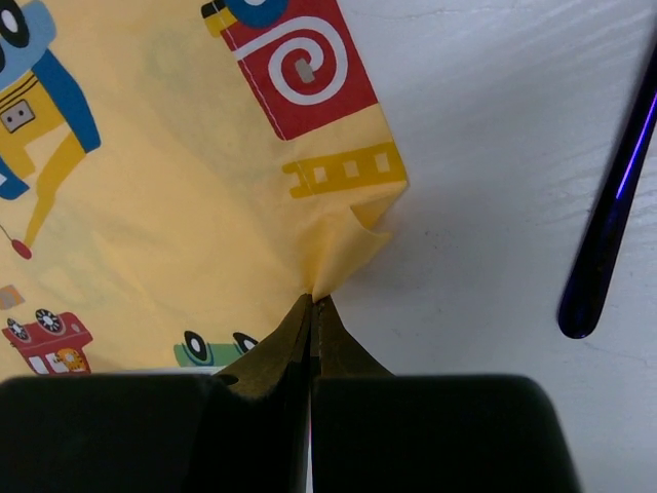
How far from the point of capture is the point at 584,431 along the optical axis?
0.15m

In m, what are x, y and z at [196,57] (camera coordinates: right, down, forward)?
(-0.044, -0.063, 0.131)

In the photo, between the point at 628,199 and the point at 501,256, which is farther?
the point at 501,256

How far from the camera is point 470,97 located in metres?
0.11

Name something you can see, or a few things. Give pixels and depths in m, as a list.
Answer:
- mat (175, 175): 0.159 m
- dark purple spoon (611, 216): 0.111 m

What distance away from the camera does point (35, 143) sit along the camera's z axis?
0.18m

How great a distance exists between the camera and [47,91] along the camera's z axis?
16.1 centimetres

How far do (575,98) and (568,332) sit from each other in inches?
2.99

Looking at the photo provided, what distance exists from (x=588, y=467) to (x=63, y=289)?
0.28m

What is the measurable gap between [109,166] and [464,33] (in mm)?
145

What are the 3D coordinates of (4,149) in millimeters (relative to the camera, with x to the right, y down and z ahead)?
(-152, -47, 187)

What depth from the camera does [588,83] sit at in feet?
0.32

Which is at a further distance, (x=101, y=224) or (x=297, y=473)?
(x=101, y=224)

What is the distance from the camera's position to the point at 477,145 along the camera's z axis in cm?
11.5

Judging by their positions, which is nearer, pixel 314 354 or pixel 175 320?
pixel 314 354

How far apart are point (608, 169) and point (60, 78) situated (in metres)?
0.19

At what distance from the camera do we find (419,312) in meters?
0.15

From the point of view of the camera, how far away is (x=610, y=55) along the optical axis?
0.308 feet
